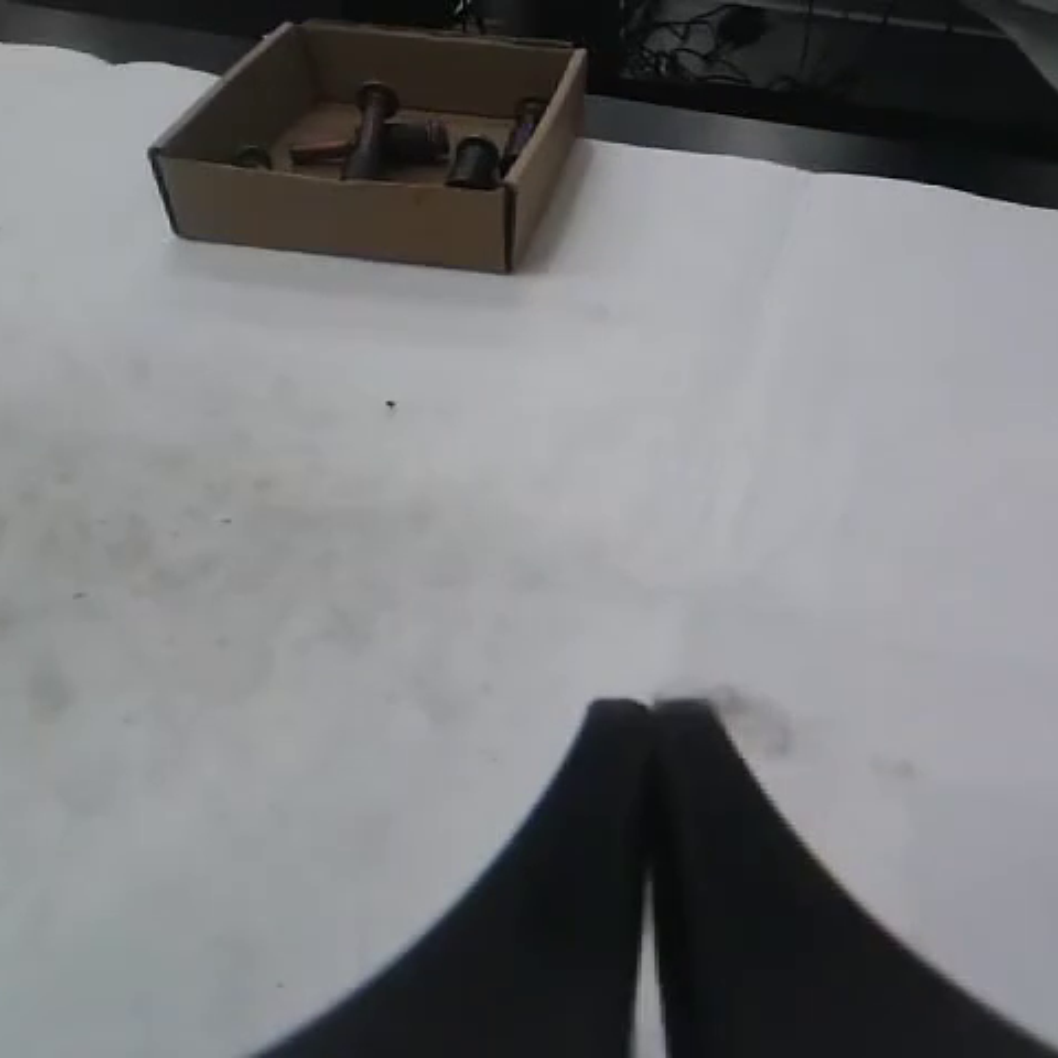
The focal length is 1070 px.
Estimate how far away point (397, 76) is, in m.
0.561
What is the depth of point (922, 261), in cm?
47.6
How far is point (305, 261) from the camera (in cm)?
45.0
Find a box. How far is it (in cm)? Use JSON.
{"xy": [289, 93], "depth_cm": 54.4}
